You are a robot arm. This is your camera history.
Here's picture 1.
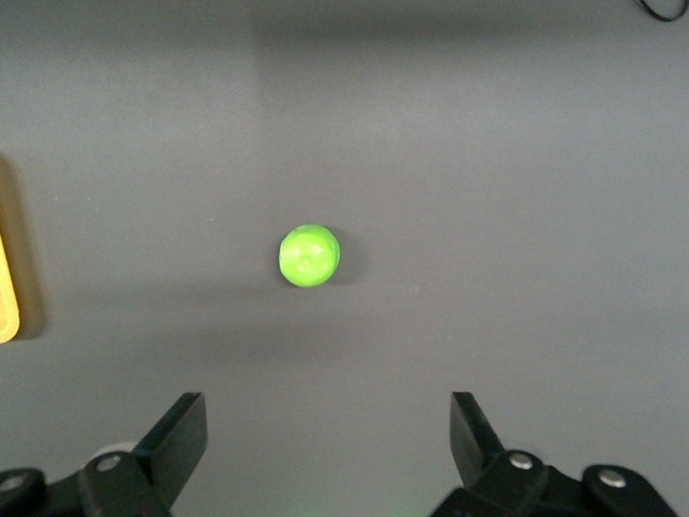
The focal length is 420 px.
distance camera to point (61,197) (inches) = 21.4
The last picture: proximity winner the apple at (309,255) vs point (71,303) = apple at (309,255)
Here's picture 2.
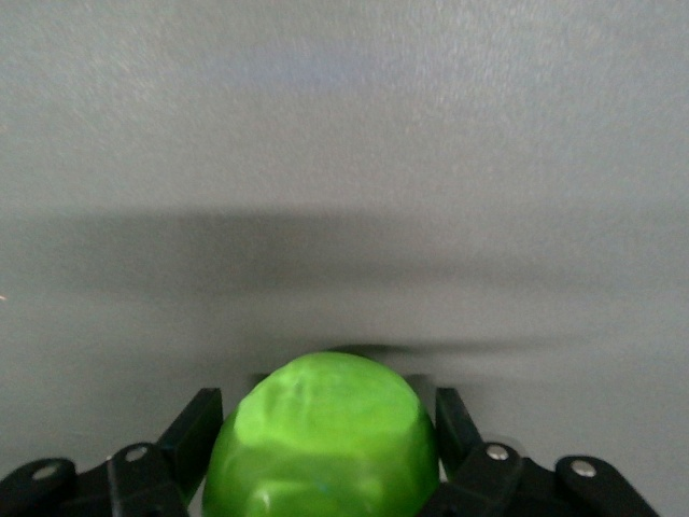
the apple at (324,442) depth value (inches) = 4.4
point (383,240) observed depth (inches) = 5.6
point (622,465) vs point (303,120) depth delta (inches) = 1.1
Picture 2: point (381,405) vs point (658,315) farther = point (658,315)
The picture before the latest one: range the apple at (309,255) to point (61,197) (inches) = 13.6
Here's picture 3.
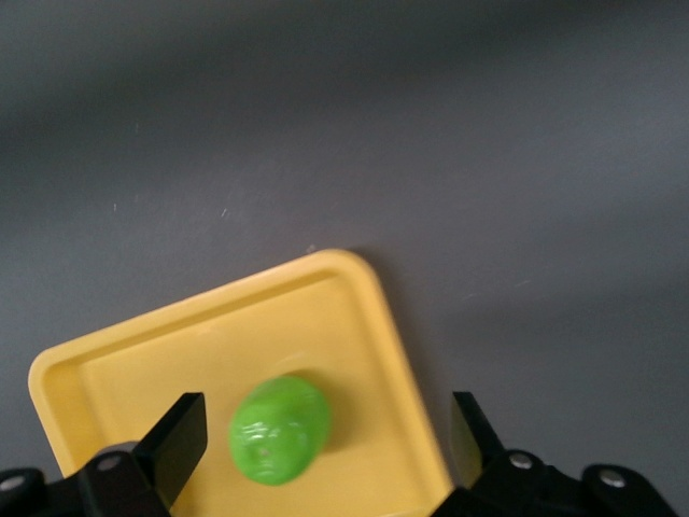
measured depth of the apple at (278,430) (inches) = 11.2
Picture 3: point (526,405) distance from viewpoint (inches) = 13.0
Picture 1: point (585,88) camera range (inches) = 20.1
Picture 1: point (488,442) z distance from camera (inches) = 4.5
